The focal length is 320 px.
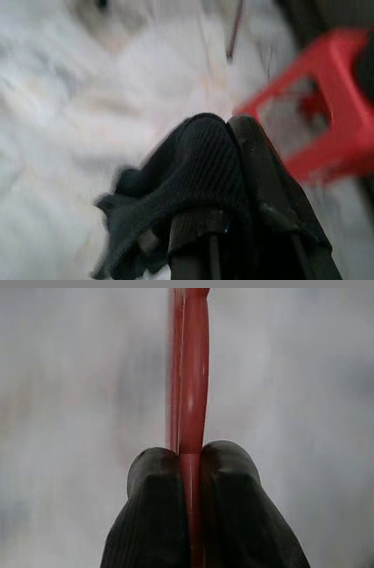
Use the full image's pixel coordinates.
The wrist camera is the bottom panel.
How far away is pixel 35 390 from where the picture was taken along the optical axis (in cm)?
74.2

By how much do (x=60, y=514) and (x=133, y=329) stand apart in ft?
1.507

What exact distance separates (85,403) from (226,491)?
0.709 meters

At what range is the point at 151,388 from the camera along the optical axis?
72.1 centimetres

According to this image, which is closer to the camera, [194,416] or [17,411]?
[194,416]

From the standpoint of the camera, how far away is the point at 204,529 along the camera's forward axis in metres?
0.076

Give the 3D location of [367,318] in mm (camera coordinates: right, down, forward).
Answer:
(436, -264, 804)

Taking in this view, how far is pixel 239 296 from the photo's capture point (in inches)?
30.60

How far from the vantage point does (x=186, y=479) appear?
3.33 inches

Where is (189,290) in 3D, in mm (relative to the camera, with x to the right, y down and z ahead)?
(0, -36, 85)

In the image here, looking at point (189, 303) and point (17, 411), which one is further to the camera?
point (17, 411)

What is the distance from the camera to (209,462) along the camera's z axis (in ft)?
0.259

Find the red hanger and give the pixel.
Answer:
(190, 348)

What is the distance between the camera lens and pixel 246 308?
2.537 feet

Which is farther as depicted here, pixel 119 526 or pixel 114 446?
pixel 114 446

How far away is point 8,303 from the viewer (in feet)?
2.580

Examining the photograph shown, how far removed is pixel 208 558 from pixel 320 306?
0.853m

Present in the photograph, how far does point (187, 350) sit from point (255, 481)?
0.039 metres
